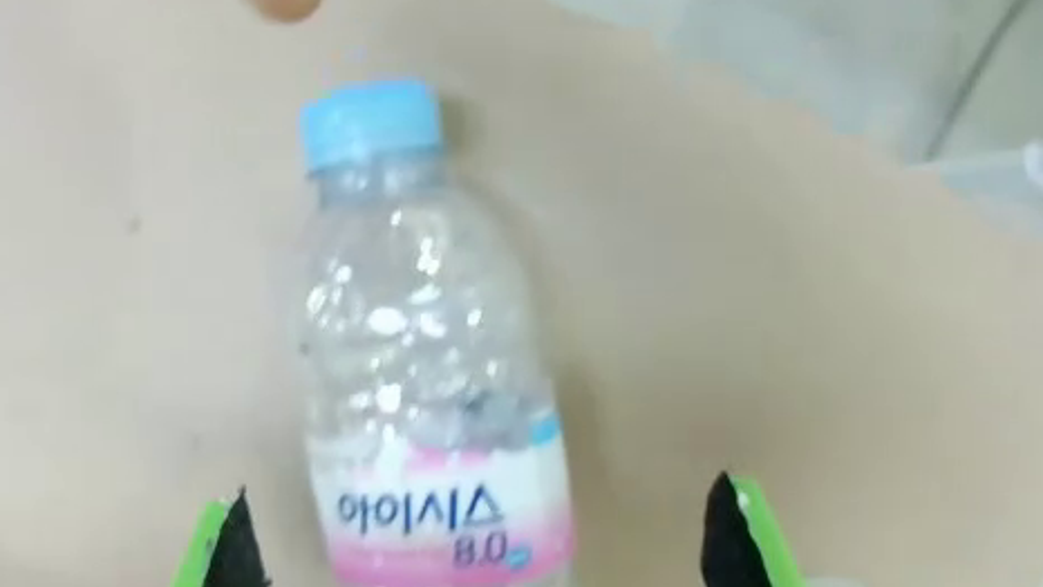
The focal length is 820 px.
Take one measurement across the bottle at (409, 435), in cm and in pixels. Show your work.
Real span ≈ 5.7 cm
Edges: (306, 453), (554, 412)
Span in the image = √((554 − 306)² + (453 − 412)²) = 251 px
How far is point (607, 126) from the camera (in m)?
0.205
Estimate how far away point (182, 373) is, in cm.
21.8
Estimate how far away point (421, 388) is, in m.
0.171
